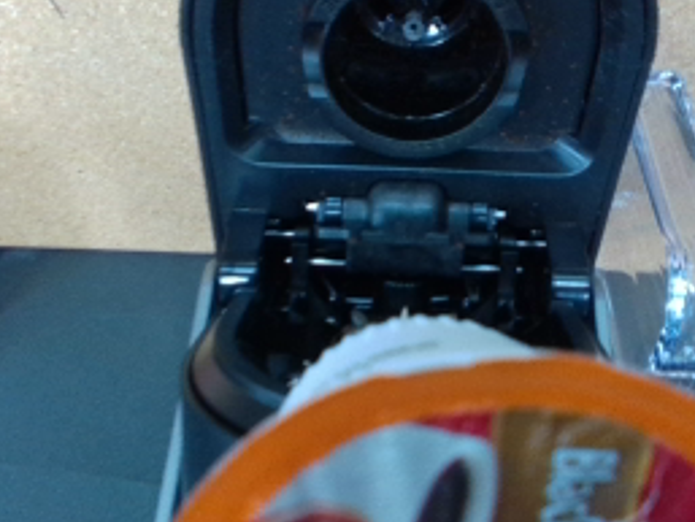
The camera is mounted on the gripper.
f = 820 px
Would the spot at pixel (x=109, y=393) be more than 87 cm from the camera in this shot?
No.
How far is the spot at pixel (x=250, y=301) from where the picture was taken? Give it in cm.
22.4 cm or so.
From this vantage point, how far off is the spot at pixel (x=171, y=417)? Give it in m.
It's 0.537 m away.
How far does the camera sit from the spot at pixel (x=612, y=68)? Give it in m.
Approximately 0.213 m.
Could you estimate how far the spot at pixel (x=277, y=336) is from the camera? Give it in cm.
24.7 cm from the camera.
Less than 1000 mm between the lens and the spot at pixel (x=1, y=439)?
Yes.
